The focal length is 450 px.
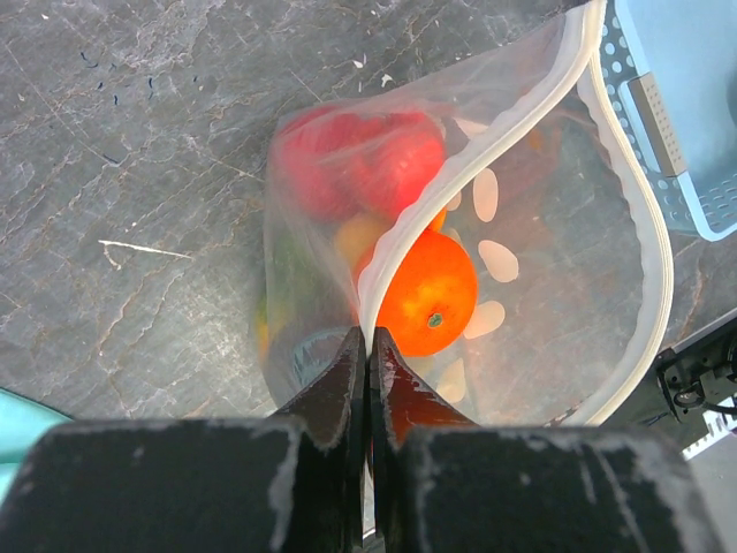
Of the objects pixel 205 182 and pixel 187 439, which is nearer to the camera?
pixel 187 439

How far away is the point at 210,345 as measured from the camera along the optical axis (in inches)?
14.17

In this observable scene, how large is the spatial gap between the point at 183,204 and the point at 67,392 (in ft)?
0.559

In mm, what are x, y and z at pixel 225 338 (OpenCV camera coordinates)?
(-121, 50, 362)

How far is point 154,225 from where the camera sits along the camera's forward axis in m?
0.340

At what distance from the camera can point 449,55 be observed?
1.210 ft

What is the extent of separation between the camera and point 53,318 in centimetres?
33.4

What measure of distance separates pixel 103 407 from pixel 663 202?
0.485 m

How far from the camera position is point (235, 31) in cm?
33.4

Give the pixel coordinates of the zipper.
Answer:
[461,186]

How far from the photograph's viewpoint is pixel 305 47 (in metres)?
0.346

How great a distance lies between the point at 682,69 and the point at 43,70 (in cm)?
53.3

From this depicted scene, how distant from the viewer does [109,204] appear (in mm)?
332

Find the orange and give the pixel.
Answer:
[428,294]

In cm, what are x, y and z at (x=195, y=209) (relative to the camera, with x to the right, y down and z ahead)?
(-13.9, -5.1, 34.4)

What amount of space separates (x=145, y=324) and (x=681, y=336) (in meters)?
0.506

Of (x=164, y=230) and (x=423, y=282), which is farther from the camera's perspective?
(x=164, y=230)

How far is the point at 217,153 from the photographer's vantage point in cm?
34.3

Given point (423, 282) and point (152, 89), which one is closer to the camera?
point (423, 282)
